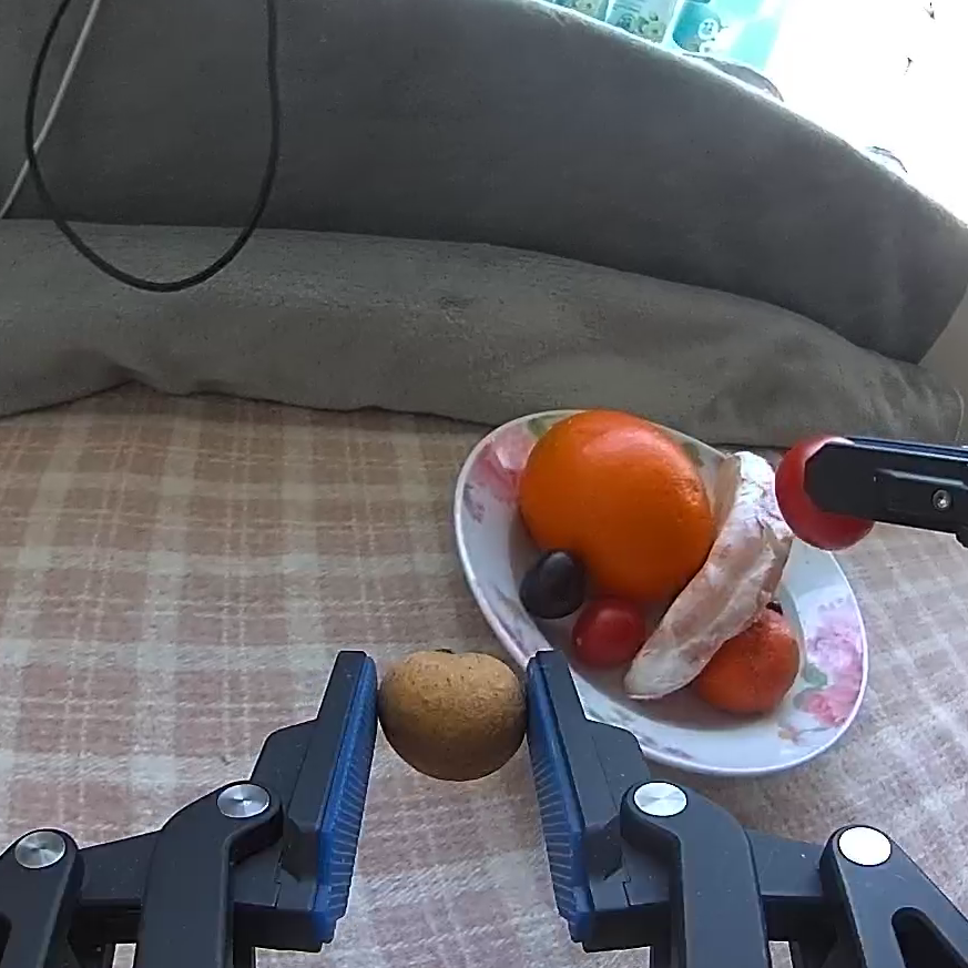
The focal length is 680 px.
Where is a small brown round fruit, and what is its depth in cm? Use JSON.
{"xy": [449, 711], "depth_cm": 11.0}
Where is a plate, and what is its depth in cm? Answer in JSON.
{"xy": [676, 731], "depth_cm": 20.3}
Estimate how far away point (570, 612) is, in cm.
22.8
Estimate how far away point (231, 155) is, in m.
0.26
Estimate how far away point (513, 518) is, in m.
0.26
